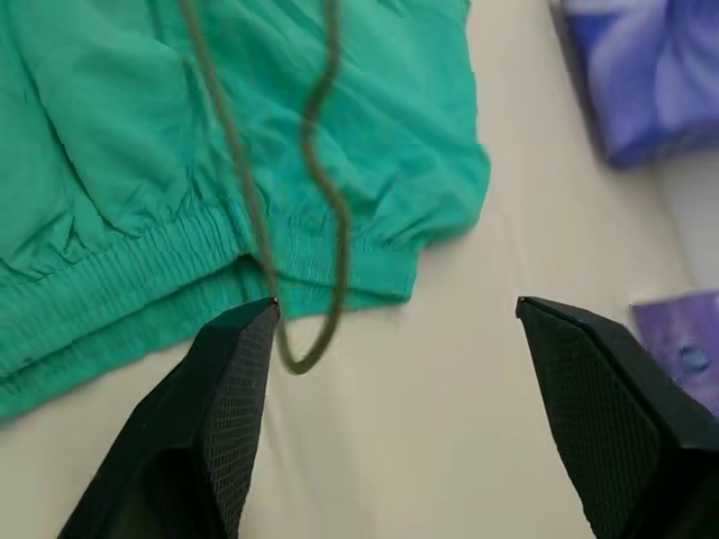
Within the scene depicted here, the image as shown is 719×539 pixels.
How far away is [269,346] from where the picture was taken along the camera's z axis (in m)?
0.097

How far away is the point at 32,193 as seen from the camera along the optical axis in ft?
0.488

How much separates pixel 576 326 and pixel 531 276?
11.95 inches

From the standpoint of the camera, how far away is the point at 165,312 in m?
0.174

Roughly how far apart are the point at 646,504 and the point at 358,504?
174 millimetres

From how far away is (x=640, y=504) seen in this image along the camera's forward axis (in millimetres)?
62

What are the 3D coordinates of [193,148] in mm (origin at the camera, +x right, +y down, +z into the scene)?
(-66, -50, 183)

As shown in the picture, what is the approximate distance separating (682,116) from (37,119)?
0.562 metres

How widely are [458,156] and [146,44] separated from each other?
20.3cm

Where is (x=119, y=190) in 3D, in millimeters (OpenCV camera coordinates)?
(-87, -29, 164)

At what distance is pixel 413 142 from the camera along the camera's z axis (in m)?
0.274

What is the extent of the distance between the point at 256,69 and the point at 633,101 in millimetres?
435

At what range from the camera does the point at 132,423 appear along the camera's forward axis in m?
0.061

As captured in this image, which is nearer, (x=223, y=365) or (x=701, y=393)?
(x=223, y=365)

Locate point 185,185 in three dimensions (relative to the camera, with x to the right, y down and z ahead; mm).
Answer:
(-67, -33, 176)

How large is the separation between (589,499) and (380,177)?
0.198m

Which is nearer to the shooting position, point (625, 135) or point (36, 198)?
point (36, 198)

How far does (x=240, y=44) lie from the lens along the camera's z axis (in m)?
0.222

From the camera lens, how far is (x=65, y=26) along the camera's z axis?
163mm

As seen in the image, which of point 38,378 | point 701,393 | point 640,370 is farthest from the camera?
point 701,393

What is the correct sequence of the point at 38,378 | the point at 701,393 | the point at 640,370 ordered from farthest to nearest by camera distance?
the point at 701,393, the point at 38,378, the point at 640,370

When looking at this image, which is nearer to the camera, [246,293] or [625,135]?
[246,293]

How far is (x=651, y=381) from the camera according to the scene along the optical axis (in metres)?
0.065
